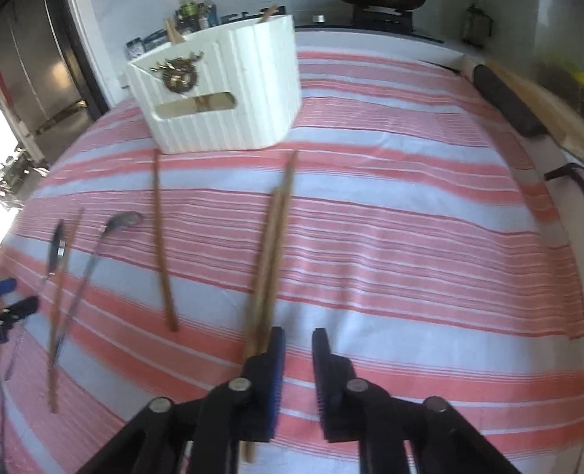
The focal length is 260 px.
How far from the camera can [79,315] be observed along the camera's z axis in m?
0.155

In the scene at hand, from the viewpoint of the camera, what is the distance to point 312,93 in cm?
31.8

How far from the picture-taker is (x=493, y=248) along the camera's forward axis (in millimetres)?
148

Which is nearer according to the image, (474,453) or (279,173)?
(474,453)

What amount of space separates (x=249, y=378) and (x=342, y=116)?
0.904 feet

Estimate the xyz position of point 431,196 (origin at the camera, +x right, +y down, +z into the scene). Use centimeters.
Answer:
(11.0, -3.5, 18.3)

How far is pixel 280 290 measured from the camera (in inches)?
6.02

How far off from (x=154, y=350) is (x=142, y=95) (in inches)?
9.34

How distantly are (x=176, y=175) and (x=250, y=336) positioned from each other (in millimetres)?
183

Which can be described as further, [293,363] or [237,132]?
[237,132]

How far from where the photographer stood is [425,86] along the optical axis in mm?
333

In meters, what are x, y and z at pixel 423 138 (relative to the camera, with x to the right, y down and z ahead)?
(0.135, -0.105, 0.231)

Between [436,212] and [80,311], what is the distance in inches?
11.70

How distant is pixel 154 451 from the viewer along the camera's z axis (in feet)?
0.137

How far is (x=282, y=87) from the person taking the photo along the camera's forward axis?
22.0 centimetres

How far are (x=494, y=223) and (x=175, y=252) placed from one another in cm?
25.0

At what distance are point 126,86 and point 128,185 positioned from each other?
768mm

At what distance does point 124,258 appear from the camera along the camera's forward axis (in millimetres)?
184

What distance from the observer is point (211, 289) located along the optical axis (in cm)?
15.9

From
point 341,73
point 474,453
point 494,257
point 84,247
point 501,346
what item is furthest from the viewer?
point 341,73

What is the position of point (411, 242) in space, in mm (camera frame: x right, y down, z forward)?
(81, 2, 163)

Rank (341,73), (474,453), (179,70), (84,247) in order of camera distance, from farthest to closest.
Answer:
(341,73), (84,247), (179,70), (474,453)

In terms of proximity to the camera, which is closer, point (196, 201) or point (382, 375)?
point (382, 375)
